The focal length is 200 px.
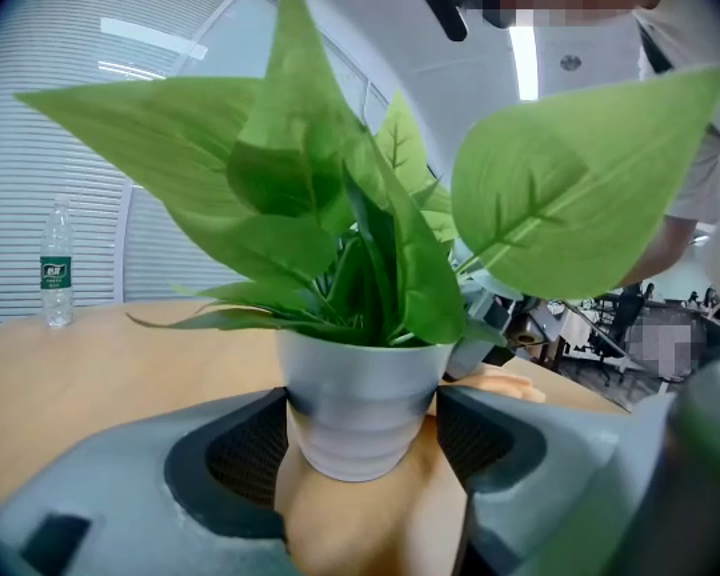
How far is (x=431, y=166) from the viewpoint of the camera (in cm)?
238.4

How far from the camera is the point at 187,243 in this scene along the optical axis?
592mm

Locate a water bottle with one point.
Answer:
[56, 270]

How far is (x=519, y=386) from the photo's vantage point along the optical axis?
0.128 metres

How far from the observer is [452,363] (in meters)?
0.142

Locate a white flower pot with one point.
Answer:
(358, 390)

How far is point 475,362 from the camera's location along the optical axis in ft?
0.453

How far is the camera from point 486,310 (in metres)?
0.144

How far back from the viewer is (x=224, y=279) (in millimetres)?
719

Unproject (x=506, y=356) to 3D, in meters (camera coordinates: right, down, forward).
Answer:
(0.164, 0.077, 0.189)

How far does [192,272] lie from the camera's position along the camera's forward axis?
2.038 ft
